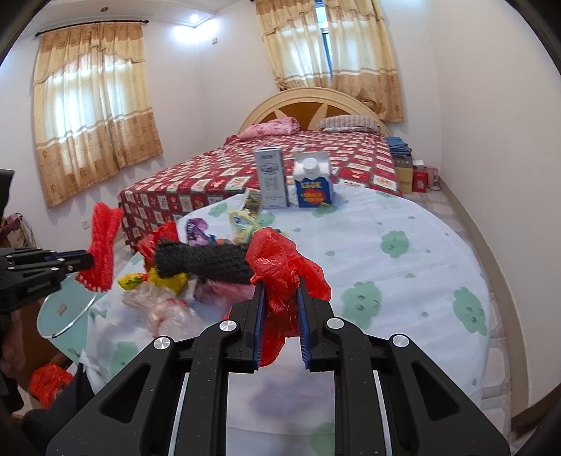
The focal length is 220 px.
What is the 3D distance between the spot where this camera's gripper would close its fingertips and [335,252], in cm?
19.0

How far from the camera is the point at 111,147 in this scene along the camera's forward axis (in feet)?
5.324

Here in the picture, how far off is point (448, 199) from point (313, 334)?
2.343 metres

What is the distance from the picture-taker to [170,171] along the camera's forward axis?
135.2 cm

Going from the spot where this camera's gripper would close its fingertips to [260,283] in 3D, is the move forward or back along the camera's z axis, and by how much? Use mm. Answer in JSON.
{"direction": "back", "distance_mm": 20}

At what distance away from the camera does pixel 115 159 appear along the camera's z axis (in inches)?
67.60

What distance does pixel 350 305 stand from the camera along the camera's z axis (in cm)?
21.1

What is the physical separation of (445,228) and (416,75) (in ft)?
7.991

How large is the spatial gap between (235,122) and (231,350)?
315.7 centimetres

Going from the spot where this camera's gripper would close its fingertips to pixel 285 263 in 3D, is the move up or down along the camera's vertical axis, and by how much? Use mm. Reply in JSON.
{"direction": "up", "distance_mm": 19}

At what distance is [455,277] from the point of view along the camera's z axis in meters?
0.195

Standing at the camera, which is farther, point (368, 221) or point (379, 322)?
point (368, 221)

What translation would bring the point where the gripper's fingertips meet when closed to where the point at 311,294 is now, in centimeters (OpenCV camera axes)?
(1.8, -0.1, -1.3)

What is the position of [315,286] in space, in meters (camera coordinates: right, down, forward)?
(0.021, 0.031, 0.118)

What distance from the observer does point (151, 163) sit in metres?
2.201

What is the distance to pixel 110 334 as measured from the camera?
0.180 metres

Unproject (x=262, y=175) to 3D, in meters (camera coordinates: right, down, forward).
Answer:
(-0.031, -0.113, 0.442)

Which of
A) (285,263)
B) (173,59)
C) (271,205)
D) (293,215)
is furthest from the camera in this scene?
(173,59)

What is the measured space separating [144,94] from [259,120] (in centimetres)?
152.2

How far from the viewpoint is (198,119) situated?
2.706 metres

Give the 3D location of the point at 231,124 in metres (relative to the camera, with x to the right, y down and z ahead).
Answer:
(-0.645, -1.507, 2.793)

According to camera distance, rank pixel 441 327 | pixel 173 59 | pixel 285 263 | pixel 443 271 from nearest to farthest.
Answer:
pixel 285 263
pixel 441 327
pixel 443 271
pixel 173 59

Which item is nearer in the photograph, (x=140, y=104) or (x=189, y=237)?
(x=189, y=237)

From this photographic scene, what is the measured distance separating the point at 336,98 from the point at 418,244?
7.773ft

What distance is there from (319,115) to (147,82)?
2167mm

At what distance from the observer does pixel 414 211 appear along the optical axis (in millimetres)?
349

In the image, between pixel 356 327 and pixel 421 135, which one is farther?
pixel 421 135
